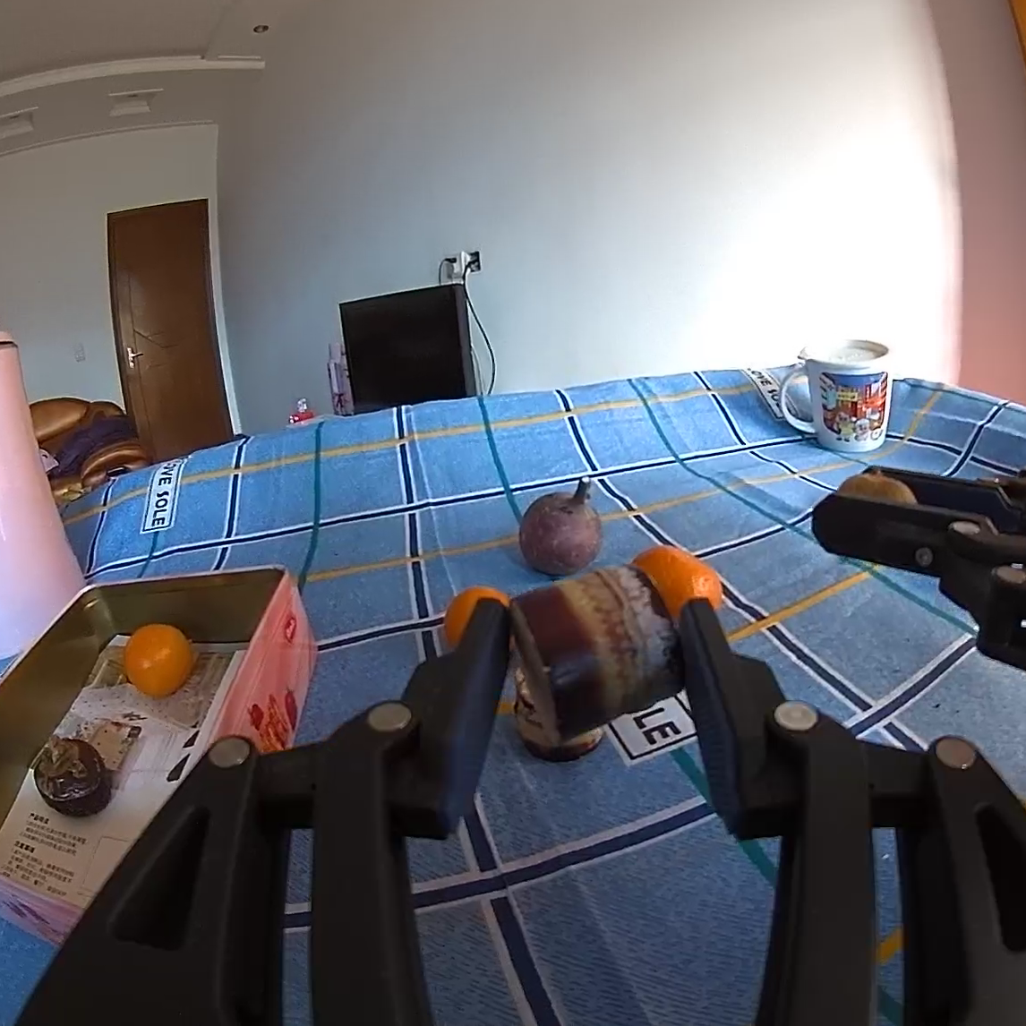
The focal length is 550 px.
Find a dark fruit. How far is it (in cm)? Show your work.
Position in the image: (560, 531)
Edge pixels: (519, 541), (600, 521)
Size in pixels = sqrt((600 - 519)**2 + (541 - 521)**2) = 83 px
Physical size ~ 4.7 cm
Distance = focal length * physical size / size in pixels = 550 * 4.7 / 83 = 31.1 cm
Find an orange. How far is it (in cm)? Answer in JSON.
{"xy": [158, 652], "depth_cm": 19.0}
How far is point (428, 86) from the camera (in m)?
1.629
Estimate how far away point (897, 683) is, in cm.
19.8
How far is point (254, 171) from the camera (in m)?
2.672
